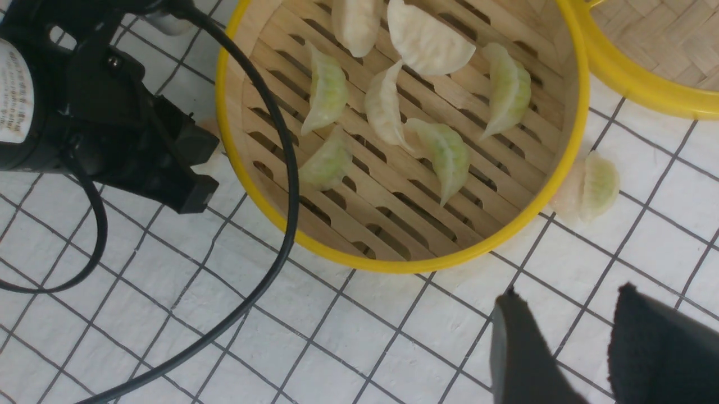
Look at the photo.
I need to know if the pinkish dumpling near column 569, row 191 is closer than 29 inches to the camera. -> Yes
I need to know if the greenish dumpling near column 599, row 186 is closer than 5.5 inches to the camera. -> No
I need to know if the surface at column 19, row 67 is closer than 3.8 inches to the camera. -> No
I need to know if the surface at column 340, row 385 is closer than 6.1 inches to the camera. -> No
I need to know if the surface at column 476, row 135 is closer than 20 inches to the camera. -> Yes
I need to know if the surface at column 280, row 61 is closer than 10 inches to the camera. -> No
